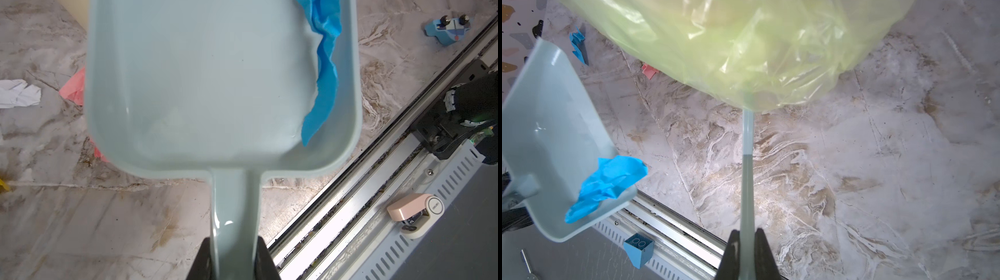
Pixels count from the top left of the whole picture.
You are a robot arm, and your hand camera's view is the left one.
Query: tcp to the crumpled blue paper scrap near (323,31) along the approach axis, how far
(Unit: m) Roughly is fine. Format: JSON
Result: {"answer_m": 0.06}
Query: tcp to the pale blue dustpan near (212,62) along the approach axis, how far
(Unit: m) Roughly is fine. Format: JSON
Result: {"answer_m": 0.05}
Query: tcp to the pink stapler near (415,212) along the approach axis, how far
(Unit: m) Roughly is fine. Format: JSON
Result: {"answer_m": 0.13}
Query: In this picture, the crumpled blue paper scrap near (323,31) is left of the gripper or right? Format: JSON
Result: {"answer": "right"}
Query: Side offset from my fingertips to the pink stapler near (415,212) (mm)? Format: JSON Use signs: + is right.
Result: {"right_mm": 259}
